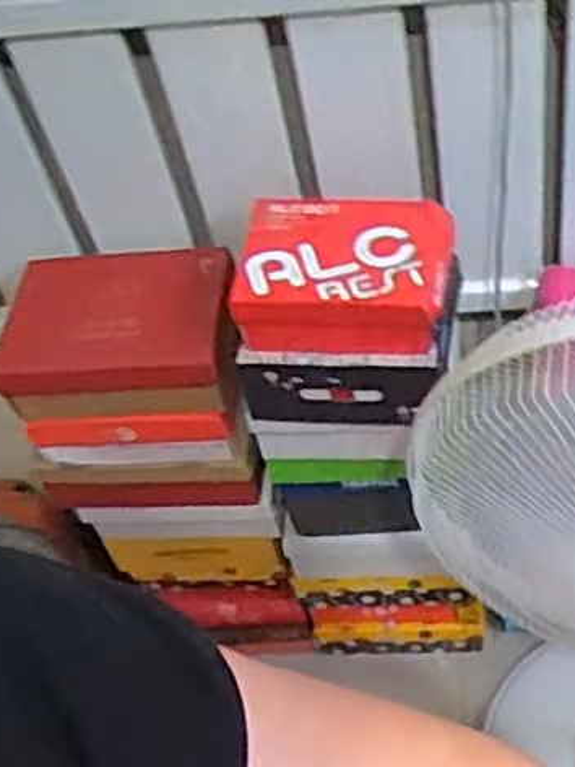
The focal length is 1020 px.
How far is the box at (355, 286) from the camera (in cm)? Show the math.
Edges: (234, 276), (452, 276)
Physical size ≈ 22.9 cm
Size in pixels = 452 - 234 = 218 px
Depth = focal length * physical size / size in pixels = 1020 * 22.9 / 218 = 107.1 cm
